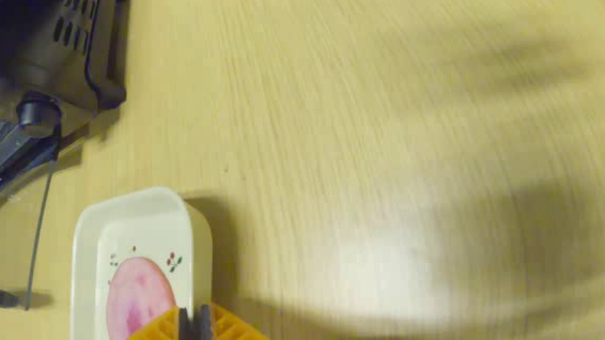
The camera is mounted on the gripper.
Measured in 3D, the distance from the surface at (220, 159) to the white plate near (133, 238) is 75 mm.
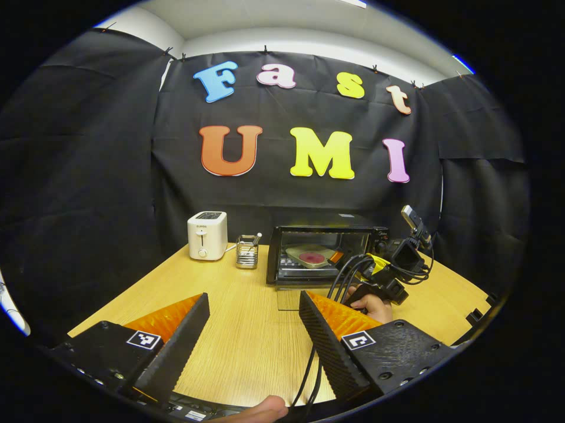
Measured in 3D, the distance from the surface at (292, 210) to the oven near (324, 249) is 335 mm.
